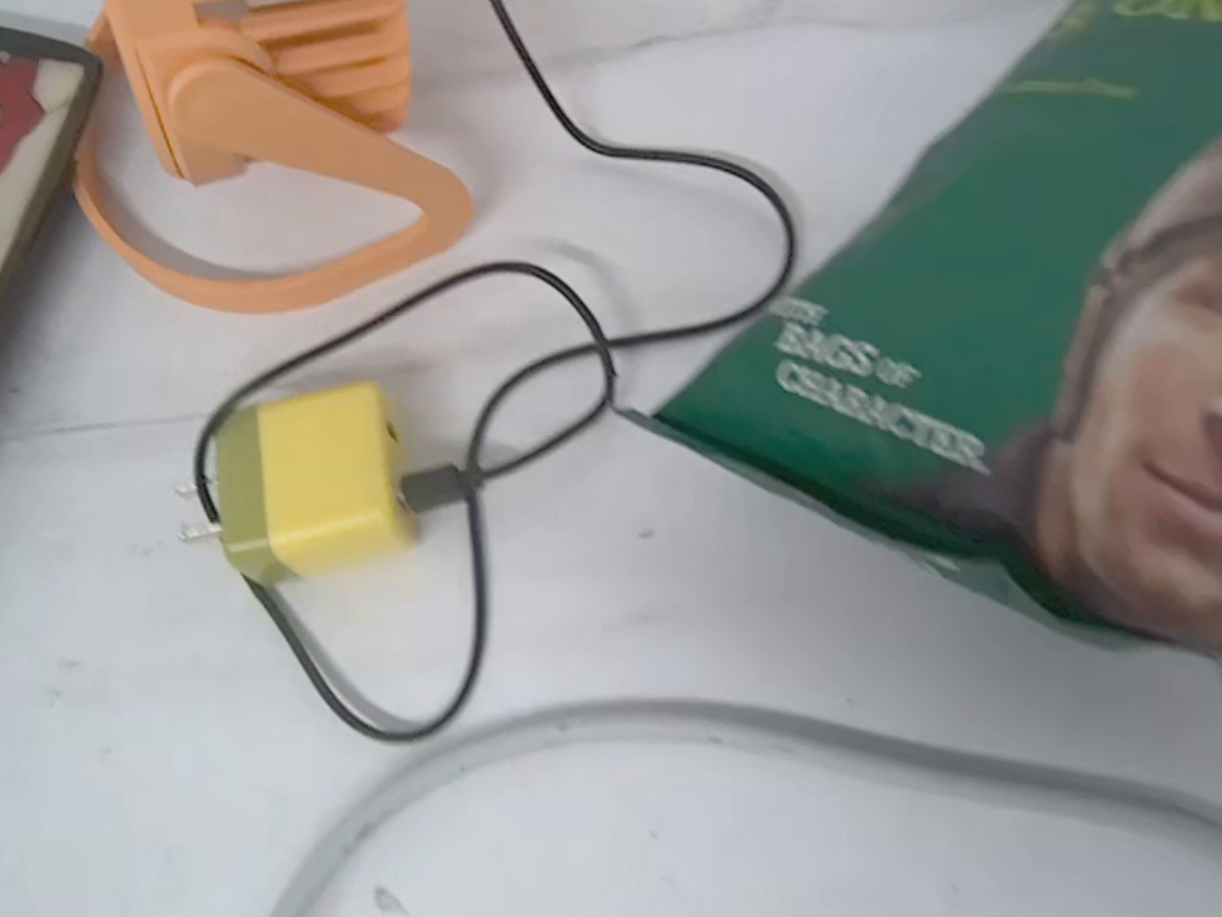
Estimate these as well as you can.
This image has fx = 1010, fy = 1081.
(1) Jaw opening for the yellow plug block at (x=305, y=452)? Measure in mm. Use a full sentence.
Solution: Measured across, the yellow plug block at (x=305, y=452) comes to 47 mm.
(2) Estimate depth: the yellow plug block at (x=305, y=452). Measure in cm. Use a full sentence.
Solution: Looking through the camera, the yellow plug block at (x=305, y=452) is about 25.6 cm away.
